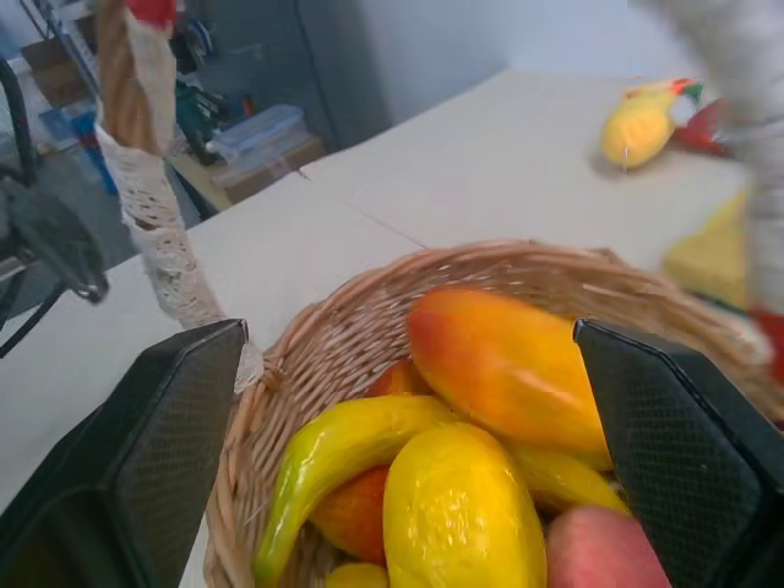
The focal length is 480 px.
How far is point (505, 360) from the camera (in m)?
0.176
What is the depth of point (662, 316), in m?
0.184
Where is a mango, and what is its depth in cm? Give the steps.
Pixel: (496, 355)
Edge pixels: (496, 431), (539, 309)
Size in the image = √((539 − 496)² + (431 − 309)²) = 129 px
Real size ≈ 5.2 cm
Depth = focal length × real size ÷ size in the image = 480 × 5.2 ÷ 129 = 19.3 cm
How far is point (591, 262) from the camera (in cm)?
20.1
